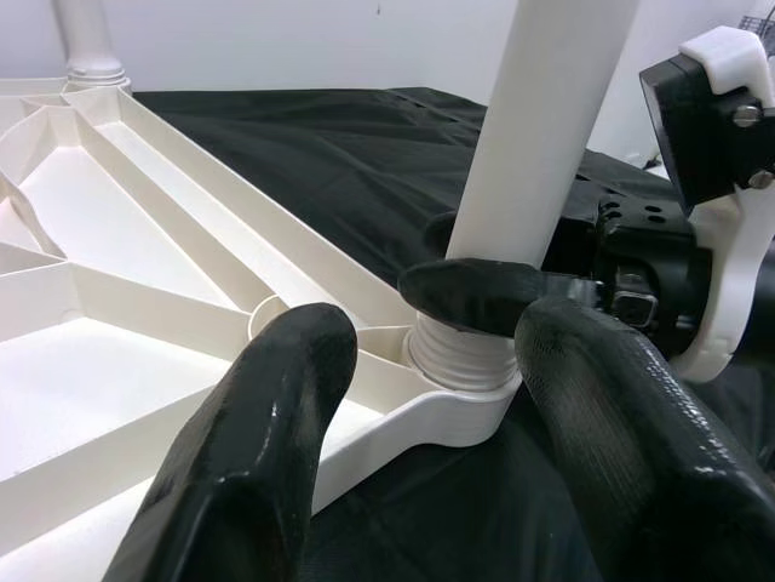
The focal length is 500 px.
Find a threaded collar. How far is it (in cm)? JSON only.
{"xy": [460, 357], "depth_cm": 17.7}
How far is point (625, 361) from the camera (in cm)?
6.8
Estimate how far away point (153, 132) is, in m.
0.394
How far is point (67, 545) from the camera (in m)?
0.137
